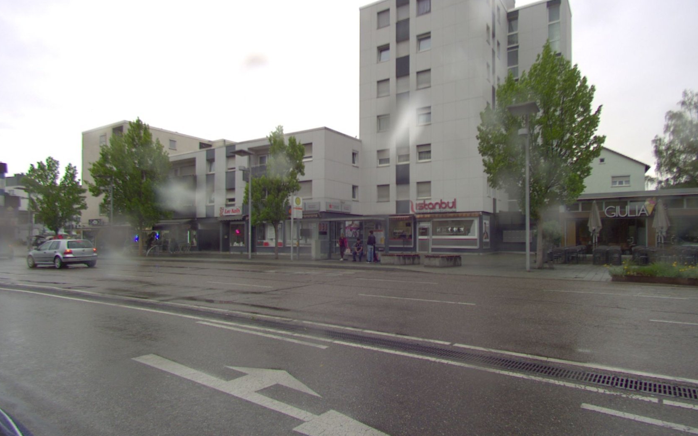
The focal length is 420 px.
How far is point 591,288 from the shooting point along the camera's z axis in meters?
10.7

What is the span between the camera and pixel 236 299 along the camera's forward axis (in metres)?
10.0

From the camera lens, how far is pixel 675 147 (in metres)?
56.5

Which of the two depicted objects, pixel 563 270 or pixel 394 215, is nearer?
pixel 563 270

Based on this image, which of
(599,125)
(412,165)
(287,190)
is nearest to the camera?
(599,125)

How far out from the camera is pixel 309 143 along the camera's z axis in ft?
103

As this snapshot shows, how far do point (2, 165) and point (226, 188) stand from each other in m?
66.5

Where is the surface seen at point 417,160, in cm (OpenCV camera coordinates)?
(522, -425, 3203)

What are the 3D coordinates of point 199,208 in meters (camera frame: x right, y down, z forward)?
(-13.59, -0.84, 38.20)

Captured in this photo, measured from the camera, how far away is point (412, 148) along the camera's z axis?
32185mm

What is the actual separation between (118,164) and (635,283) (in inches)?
1355

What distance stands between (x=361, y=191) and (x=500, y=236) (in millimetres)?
11457

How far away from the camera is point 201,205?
125ft

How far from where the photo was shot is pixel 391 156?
3309 cm

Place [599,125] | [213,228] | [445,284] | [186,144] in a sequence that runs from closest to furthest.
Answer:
[445,284] < [599,125] < [213,228] < [186,144]

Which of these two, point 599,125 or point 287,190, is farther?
point 287,190

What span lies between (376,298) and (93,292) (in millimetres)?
7995

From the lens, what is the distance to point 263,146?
34170 millimetres

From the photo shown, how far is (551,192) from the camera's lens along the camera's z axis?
17.6 m

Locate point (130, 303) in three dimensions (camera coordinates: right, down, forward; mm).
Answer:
(-5039, 1921, 9661)

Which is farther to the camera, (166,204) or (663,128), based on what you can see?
(663,128)

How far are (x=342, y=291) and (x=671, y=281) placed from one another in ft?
29.8

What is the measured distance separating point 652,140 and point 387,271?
57664mm
